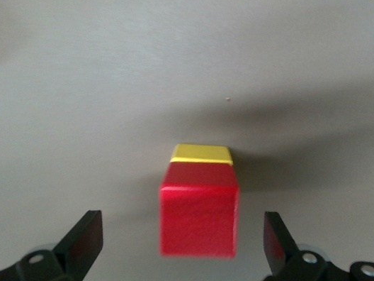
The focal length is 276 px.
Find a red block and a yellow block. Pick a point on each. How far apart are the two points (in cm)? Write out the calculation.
Red block: at (200, 217), depth: about 17.9 cm
Yellow block: at (201, 154), depth: about 23.6 cm
Offset in the image plane: about 3.3 cm
Depth offset = 23.6 - 17.9 = 5.7 cm
Total distance = sqrt(offset in the image plane^2 + depth offset^2) = sqrt(3.3^2 + 5.7^2) = 6.6 cm
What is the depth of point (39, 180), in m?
0.27
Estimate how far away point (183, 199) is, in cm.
17.6
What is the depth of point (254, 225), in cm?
27.5
